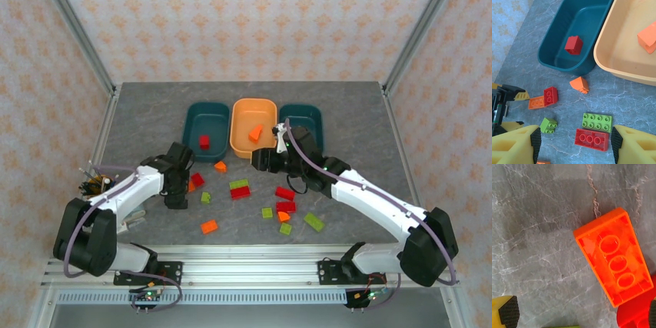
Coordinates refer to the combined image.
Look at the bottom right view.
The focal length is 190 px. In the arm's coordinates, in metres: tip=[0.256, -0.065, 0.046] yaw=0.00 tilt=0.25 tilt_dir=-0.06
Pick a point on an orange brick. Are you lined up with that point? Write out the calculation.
Orange brick: pixel (615, 258)
Spot straight below the gripper: (569, 261)
Offset right in the image ≈ 0.026 m
Offset up in the image ≈ 0.006 m
Image right, in the arm's axes = (cos(yaw), sin(yaw)) = (cos(0.00), sin(0.00)) = (1.000, 0.000)
Image up, in the arm's axes = (-sin(yaw), cos(yaw)) = (0.000, 1.000)
Move = offset right × image right + offset up × image up = 0.026 × (1.000, 0.000) + 0.006 × (0.000, 1.000) = (0.026, 0.006) m
Goal = tip + move = (0.256, -0.065) + (0.026, 0.006) = (0.282, -0.059) m
Distance to move = √(0.026² + 0.006²) = 0.027 m
Lined up (within 0.02 m)? 0.027 ≥ 0.02, so no
